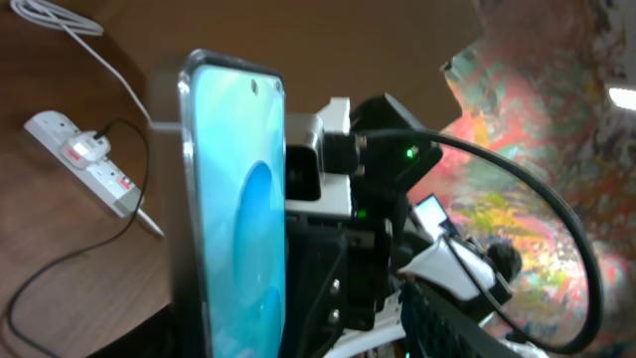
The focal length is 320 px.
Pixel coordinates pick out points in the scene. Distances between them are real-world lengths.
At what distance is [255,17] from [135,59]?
343mm

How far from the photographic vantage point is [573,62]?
7.172 ft

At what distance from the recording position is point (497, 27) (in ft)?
6.91

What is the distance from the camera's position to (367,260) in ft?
0.62

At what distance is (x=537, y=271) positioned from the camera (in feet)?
9.35

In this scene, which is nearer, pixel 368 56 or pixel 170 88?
pixel 170 88

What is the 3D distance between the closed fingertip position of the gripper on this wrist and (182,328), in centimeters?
4.2

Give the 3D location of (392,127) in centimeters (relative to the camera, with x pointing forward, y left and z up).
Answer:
(22.1, -5.0, 3.6)

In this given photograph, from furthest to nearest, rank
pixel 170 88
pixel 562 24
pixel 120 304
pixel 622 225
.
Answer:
1. pixel 622 225
2. pixel 562 24
3. pixel 120 304
4. pixel 170 88

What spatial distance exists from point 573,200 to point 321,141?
3.19 meters

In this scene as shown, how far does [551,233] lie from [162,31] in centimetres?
315.3

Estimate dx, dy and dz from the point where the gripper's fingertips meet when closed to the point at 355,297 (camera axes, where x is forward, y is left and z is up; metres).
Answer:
(0.096, -0.023, -0.036)

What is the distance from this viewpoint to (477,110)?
7.565ft

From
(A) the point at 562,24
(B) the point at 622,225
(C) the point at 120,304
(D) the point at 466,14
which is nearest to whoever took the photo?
(C) the point at 120,304

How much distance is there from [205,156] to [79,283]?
0.50 m

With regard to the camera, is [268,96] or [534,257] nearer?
[268,96]

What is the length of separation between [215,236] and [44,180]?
557 millimetres

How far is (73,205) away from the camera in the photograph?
19.13 inches

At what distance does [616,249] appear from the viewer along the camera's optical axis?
2748 millimetres

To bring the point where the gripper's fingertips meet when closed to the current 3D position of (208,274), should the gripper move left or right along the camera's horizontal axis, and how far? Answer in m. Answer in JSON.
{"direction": "left", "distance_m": 0.020}

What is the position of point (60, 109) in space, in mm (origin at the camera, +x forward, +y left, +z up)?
(560, 454, 123)

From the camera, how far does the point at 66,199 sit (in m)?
0.48

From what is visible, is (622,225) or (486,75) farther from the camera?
(622,225)

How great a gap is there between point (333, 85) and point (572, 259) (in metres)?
3.08

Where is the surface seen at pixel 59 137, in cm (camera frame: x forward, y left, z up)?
(49.9, 40.7, 6.6)

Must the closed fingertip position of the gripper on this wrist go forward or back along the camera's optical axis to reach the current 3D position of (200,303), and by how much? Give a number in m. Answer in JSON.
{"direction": "back", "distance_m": 0.035}

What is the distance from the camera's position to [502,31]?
211.4 cm
